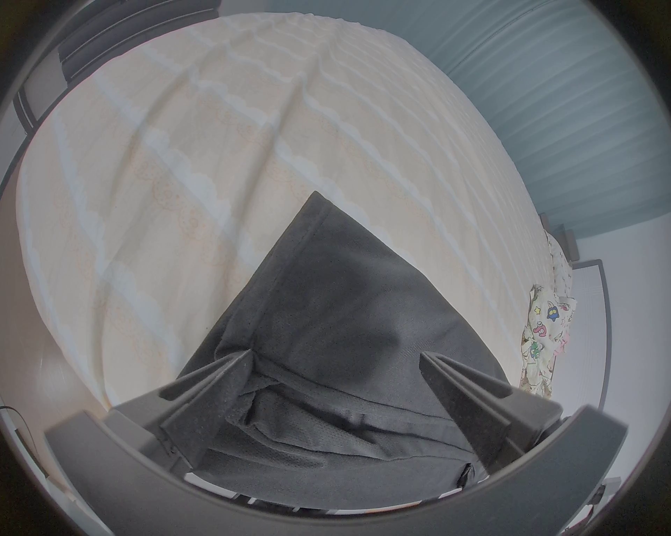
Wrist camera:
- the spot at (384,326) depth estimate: 125mm.
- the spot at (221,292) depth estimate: 95mm.
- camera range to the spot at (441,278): 173mm.
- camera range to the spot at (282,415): 88mm.
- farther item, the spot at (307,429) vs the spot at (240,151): The spot at (240,151).
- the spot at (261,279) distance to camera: 101mm.
